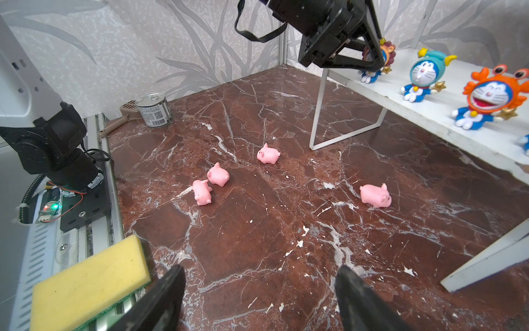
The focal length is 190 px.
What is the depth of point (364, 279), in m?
0.244
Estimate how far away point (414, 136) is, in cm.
43.5
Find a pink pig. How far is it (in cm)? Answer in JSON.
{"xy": [373, 194], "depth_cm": 30.7}
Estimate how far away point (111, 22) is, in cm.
50.7
